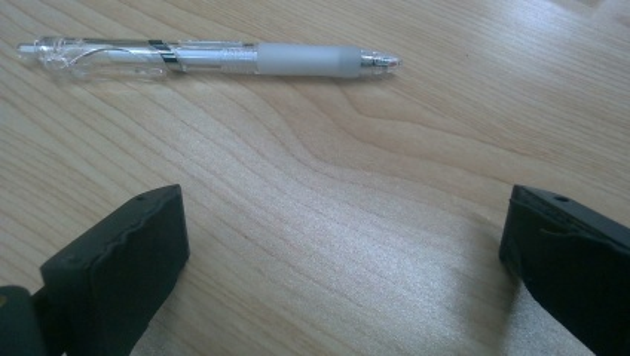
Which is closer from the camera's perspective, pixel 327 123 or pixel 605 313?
pixel 605 313

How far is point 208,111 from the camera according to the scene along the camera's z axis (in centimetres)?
12.1

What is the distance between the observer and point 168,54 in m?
0.122

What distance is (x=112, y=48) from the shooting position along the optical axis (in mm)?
124

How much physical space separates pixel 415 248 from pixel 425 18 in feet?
0.344

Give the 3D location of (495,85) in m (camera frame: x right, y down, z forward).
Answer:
(0.071, -0.036, 0.126)

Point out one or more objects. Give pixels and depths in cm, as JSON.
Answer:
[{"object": "pen", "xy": [207, 58], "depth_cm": 12.2}]

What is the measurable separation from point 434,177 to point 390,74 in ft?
0.153

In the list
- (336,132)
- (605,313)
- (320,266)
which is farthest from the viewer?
(336,132)

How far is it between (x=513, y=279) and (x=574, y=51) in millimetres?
105

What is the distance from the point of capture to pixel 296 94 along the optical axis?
124 mm

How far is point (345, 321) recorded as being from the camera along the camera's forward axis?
89 millimetres

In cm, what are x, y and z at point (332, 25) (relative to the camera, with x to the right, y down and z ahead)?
(0.8, -6.7, 14.1)

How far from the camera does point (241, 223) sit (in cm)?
10.2

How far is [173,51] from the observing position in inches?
4.80

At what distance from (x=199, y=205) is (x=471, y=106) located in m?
0.105

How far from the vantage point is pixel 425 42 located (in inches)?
5.39

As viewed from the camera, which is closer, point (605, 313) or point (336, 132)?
point (605, 313)
